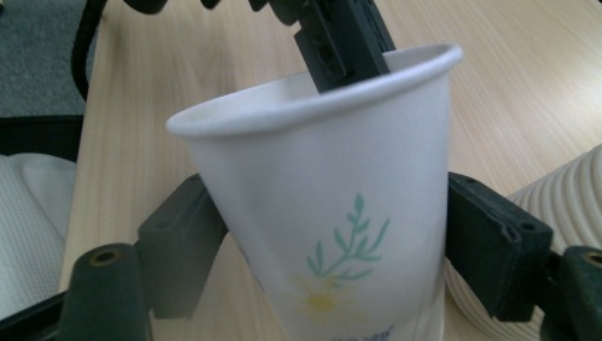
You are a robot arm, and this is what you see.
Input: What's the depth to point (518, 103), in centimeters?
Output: 27.4 centimeters
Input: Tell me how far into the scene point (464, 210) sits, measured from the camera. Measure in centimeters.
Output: 8.1 centimeters
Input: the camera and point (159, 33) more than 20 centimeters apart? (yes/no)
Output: yes
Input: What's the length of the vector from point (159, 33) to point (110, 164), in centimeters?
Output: 12.0 centimeters
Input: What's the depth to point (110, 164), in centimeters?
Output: 17.9 centimeters
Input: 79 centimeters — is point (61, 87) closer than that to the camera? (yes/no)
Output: no
